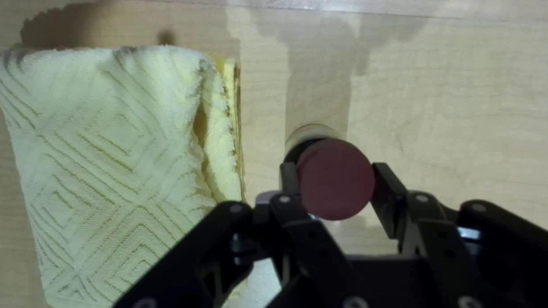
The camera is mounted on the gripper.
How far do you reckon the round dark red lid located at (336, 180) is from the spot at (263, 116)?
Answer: 0.107m
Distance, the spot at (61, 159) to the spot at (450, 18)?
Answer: 0.284m
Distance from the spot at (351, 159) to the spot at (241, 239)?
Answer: 0.074m
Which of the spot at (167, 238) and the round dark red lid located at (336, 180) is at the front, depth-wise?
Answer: the round dark red lid located at (336, 180)
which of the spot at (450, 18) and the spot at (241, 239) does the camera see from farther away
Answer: the spot at (450, 18)
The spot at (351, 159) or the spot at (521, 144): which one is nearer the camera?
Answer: the spot at (351, 159)
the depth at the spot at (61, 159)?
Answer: 0.221m
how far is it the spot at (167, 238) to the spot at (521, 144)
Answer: 0.274m
